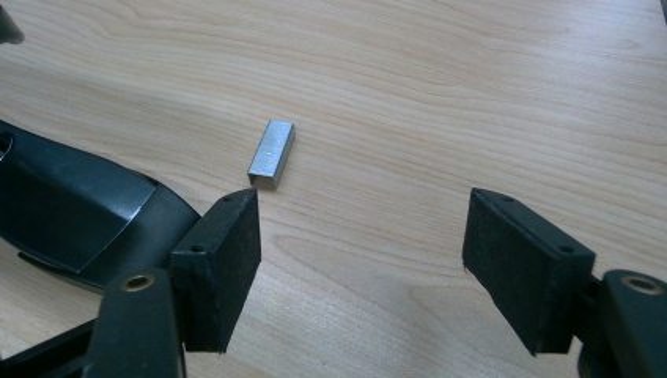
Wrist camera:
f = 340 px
**From this vantage point, how far off is the stapler? Use cm.**
13.6 centimetres

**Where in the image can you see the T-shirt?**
T-shirt not found

